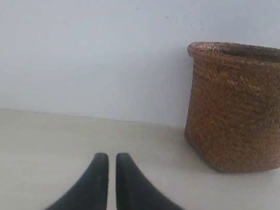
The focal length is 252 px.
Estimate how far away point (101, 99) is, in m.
0.658
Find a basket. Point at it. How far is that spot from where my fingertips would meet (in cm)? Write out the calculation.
Where the fingertips would meet: at (118, 179), depth: about 12.0 cm
Basket: at (234, 105), depth: about 44.5 cm
Ahead = object depth - fingertip depth = 44.5 - 12.0 = 32.5 cm
Right of the fingertips: about 20.7 cm
Down from the fingertips: about -4.3 cm
Distance = sqrt(ahead^2 + right^2 + down^2) = sqrt(32.5^2 + 20.7^2 + (-4.3)^2) = 38.8 cm
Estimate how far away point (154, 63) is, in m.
0.610
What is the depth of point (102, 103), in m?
0.663
